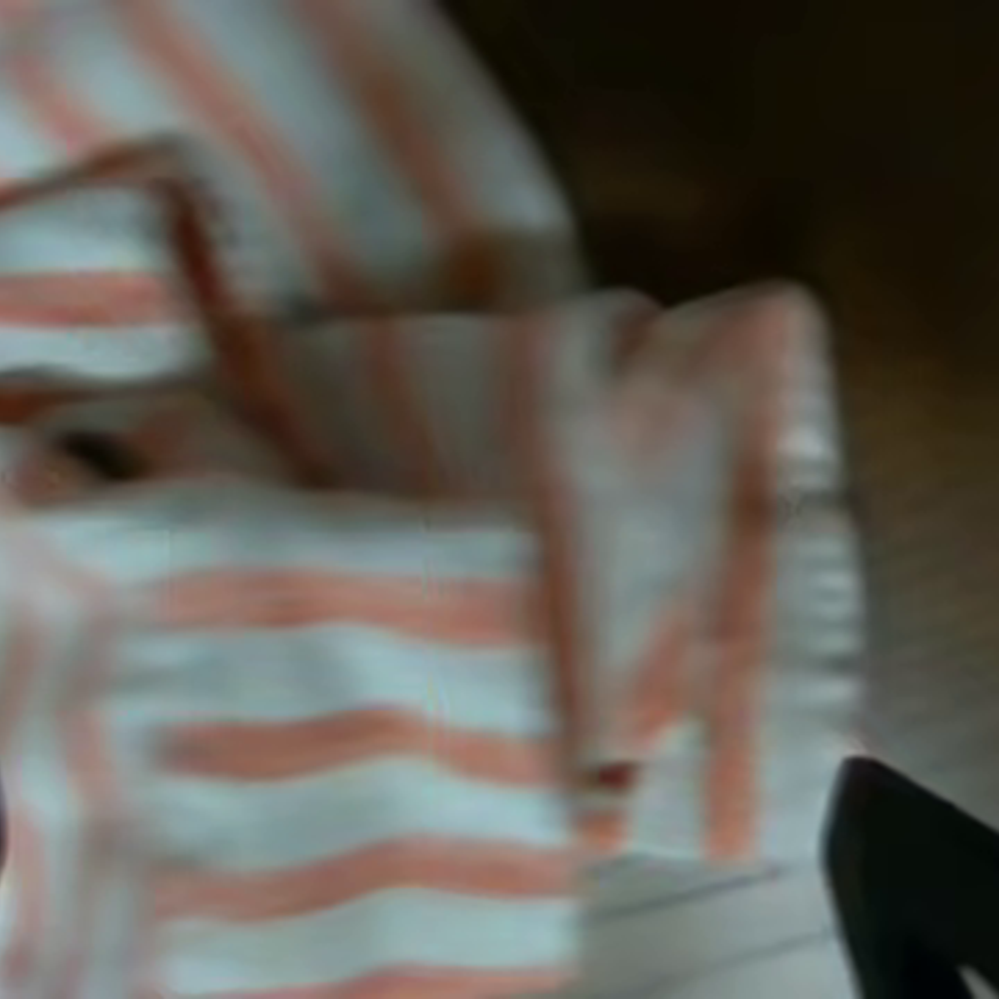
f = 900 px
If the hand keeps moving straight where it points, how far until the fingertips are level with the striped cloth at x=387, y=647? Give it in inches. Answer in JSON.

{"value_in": 1.9}

